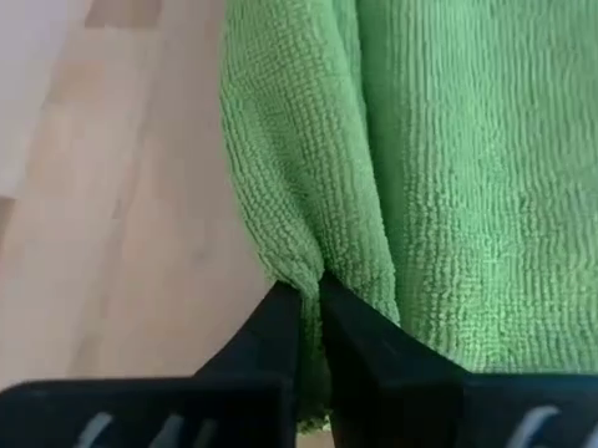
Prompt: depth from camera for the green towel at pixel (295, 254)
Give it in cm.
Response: 9.5 centimetres

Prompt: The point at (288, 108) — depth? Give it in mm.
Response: 102 millimetres

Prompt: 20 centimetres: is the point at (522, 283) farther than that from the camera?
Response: No

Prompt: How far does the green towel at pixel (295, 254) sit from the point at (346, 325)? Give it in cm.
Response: 2.5 centimetres

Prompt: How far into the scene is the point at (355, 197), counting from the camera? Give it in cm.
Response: 9.9 centimetres

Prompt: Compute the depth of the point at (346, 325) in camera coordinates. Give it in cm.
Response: 7.6 centimetres

